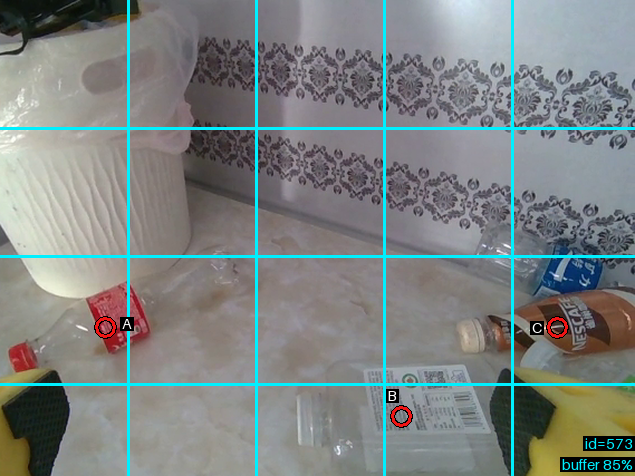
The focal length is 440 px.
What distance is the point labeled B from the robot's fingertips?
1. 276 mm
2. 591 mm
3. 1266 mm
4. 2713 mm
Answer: 1
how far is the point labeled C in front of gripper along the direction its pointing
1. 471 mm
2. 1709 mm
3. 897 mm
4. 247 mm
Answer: 4
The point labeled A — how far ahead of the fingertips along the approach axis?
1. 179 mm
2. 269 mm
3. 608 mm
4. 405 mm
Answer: 2
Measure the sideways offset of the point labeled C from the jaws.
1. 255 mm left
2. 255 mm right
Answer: 2
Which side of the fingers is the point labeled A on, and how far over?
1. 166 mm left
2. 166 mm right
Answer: 1
